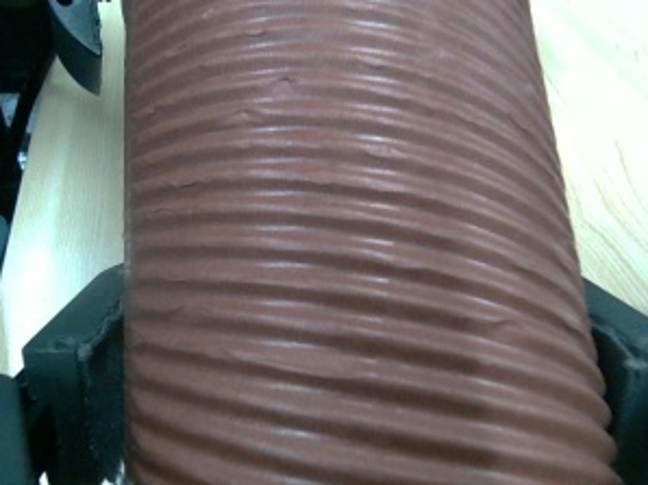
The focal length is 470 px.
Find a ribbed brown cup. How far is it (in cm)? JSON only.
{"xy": [366, 386], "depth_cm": 5.0}
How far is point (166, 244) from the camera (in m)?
0.063
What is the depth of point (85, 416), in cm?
6.8
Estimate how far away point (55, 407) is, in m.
0.068
